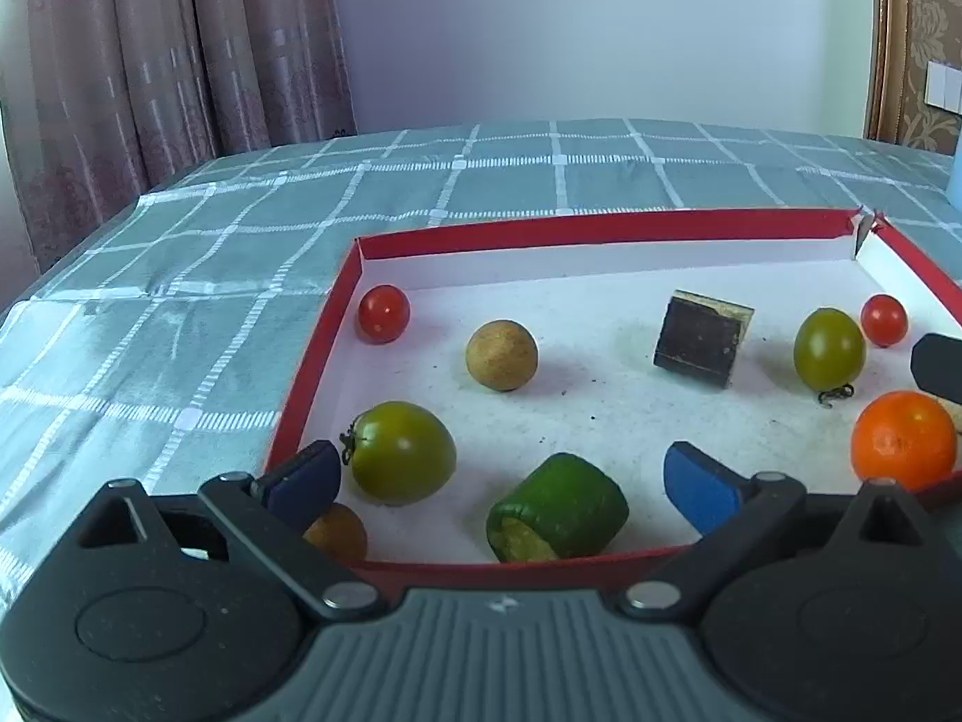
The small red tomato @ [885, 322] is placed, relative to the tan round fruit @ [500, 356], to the right in this shot.
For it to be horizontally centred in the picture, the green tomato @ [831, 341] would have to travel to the left.
